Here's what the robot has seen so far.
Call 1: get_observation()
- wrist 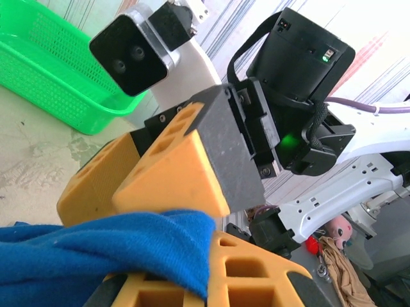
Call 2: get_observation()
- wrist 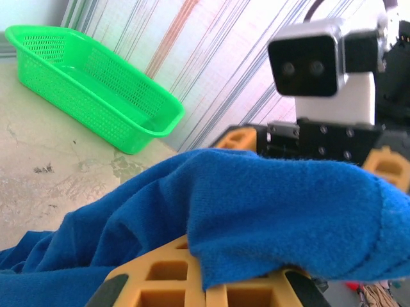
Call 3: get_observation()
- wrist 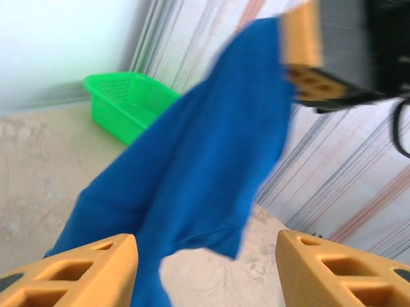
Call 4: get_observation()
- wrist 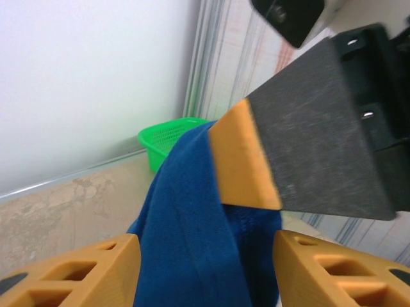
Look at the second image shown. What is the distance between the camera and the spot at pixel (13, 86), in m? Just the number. 0.511
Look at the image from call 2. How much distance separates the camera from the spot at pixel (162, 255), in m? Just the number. 0.073
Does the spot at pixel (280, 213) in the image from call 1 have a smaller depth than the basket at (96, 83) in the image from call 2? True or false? True
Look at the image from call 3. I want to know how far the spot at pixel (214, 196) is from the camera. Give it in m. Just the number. 0.152
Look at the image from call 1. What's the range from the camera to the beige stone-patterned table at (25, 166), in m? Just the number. 0.385
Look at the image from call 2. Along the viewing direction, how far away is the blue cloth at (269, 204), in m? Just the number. 0.063
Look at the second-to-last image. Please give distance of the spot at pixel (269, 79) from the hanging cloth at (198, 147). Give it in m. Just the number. 0.053
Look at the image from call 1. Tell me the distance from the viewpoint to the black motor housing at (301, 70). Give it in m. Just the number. 0.183
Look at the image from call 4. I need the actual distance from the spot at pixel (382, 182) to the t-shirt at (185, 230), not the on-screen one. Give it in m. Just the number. 0.065
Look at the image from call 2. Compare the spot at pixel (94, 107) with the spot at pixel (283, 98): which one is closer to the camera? spot at pixel (94, 107)
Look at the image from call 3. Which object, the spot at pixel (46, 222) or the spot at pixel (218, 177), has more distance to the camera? spot at pixel (46, 222)
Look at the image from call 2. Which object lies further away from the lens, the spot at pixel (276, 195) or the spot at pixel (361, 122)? spot at pixel (361, 122)
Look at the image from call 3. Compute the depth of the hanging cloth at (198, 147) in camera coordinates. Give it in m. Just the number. 0.141
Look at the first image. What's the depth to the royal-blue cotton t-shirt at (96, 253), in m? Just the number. 0.062
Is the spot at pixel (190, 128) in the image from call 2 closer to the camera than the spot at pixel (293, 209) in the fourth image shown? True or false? False
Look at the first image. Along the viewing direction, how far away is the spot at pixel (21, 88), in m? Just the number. 0.460
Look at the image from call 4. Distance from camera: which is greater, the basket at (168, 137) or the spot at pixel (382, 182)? basket at (168, 137)
